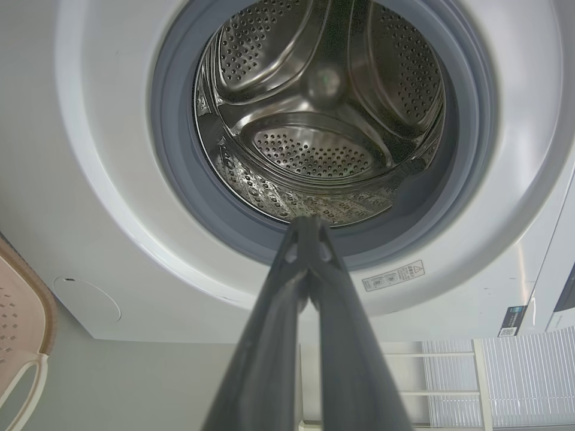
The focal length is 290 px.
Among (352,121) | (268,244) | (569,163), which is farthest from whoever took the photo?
(352,121)

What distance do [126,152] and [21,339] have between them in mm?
260

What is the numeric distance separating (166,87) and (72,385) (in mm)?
557

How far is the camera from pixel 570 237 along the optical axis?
0.295 metres

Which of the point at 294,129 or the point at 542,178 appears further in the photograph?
the point at 294,129

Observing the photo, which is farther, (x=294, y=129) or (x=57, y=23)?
(x=294, y=129)

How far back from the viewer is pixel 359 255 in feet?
1.220

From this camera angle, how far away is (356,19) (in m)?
0.539

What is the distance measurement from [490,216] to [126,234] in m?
0.435

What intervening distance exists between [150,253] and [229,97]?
426 millimetres

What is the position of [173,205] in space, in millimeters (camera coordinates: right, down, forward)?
(-140, -13, 376)

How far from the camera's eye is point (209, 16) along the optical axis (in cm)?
25.4

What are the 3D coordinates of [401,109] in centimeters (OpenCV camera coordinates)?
(24.3, -22.7, 60.8)

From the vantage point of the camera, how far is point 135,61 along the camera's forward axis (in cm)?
28.6

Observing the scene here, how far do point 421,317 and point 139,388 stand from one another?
2.111ft

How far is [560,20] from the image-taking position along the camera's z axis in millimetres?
198

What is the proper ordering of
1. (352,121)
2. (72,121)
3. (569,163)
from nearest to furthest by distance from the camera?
(569,163) → (72,121) → (352,121)

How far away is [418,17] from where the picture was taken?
0.225 metres

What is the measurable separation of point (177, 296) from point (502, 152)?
0.445m

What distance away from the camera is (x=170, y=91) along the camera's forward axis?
297 millimetres

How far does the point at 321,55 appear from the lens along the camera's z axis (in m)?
0.591

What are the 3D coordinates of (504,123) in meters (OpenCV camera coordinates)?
(0.204, -0.087, 0.256)

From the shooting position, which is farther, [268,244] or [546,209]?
[268,244]
